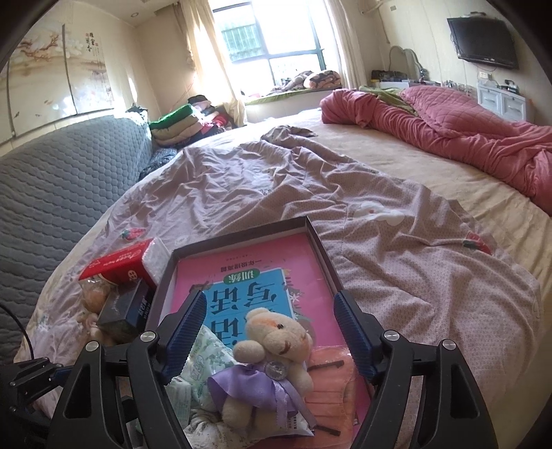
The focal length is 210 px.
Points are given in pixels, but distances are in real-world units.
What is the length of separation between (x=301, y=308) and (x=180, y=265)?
8.10 inches

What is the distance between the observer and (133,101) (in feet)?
5.222

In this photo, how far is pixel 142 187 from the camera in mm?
696

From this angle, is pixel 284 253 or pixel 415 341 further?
pixel 284 253

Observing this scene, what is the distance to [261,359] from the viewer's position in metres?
0.130

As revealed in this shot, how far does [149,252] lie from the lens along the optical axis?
0.269m

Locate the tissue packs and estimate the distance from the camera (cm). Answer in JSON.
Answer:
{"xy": [204, 359], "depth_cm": 15.7}

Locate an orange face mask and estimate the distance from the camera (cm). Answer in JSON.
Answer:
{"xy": [331, 383], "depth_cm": 13.5}

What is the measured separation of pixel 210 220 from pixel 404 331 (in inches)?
16.51

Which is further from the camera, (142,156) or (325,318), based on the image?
(142,156)

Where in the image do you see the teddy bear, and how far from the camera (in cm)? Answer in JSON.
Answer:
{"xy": [273, 359], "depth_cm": 13.4}

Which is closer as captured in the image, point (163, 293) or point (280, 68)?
point (163, 293)

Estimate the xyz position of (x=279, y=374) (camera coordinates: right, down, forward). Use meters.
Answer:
(0.005, 0.095, 0.125)

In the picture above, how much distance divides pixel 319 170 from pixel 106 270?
48.6cm

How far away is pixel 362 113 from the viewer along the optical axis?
0.773 meters

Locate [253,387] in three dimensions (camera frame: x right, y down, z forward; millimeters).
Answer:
(-12, 96, 111)

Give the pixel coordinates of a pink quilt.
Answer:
(466, 135)

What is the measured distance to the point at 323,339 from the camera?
0.190 meters

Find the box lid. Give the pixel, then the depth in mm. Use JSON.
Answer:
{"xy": [316, 238], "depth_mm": 281}

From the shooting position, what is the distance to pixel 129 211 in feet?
2.080

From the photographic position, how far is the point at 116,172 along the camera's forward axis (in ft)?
3.284

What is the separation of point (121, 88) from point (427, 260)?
8.472ft
